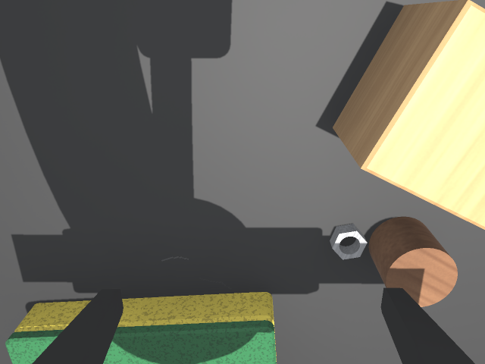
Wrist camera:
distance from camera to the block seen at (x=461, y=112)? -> About 10.9 cm
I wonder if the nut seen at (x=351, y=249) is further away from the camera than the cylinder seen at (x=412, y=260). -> Yes
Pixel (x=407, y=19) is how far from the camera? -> About 13.4 cm
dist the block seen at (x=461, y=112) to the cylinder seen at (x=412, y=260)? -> About 6.5 cm
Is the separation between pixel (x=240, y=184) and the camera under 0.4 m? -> Yes
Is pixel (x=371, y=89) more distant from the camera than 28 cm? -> No
